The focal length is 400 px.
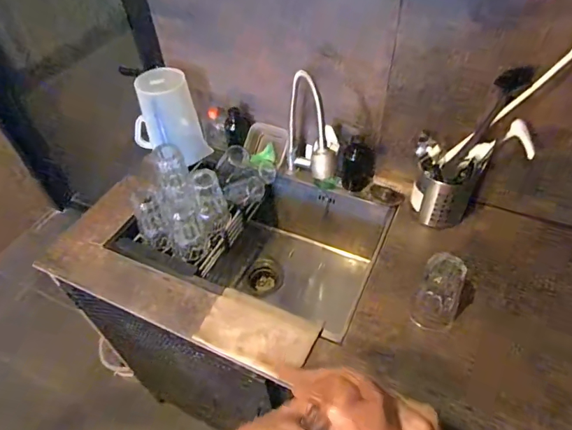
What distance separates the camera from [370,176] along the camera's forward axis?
3.246 ft

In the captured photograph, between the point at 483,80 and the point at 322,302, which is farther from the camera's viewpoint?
the point at 322,302

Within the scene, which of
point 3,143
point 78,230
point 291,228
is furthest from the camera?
point 3,143

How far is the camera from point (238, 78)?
1.081m

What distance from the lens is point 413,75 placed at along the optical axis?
85.3 cm

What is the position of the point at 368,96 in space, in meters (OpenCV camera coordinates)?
(0.182, -0.263, 0.895)

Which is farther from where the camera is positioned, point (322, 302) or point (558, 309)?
point (322, 302)

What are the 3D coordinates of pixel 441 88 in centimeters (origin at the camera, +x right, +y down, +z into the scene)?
(32.8, -26.6, 85.1)

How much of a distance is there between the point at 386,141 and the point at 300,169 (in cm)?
23.3

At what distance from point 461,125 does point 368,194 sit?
261mm

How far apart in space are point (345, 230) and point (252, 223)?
281 mm

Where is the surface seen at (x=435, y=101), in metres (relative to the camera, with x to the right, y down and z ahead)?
(0.322, -0.245, 0.870)

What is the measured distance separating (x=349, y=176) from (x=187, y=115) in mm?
449

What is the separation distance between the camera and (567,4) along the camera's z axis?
0.660 m

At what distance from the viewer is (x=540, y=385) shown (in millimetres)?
644

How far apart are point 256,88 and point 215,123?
144 mm

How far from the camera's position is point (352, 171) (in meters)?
0.997

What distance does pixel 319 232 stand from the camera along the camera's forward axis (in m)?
1.188

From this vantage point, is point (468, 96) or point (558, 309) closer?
point (558, 309)

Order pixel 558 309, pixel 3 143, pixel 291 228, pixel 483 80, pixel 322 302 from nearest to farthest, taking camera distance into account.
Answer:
pixel 558 309 < pixel 483 80 < pixel 291 228 < pixel 322 302 < pixel 3 143

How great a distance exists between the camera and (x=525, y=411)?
0.649 m

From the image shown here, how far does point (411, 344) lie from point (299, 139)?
0.543m

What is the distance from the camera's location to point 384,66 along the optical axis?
83.0cm
